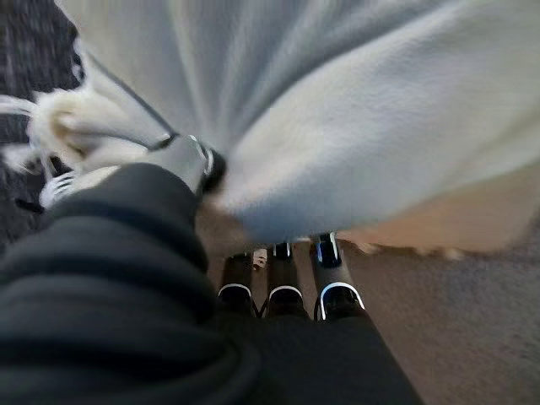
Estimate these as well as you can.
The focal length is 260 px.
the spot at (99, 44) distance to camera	10 centimetres
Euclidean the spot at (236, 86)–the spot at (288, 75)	2 centimetres
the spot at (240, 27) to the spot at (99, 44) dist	5 centimetres
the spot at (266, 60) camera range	9 centimetres
